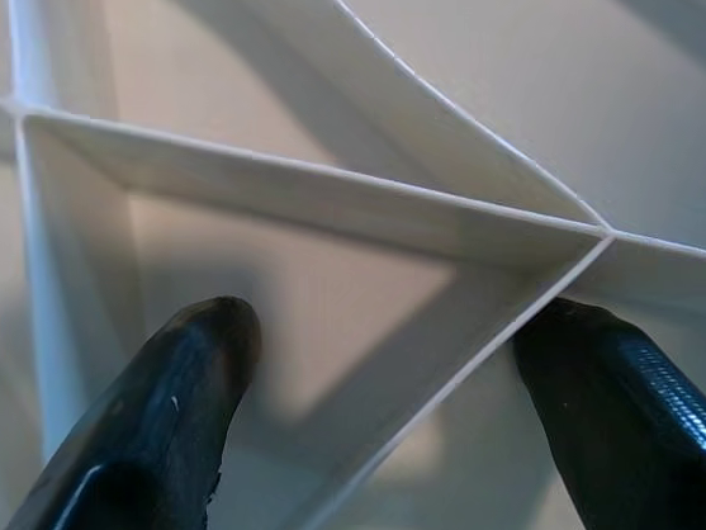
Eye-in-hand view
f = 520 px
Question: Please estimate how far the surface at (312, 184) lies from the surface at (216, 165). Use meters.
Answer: around 0.018 m

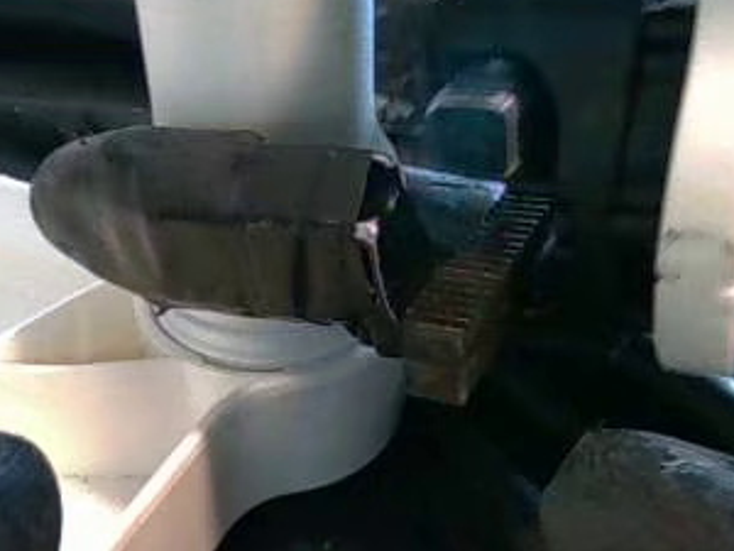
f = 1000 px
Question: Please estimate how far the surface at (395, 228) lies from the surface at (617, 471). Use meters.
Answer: around 0.052 m

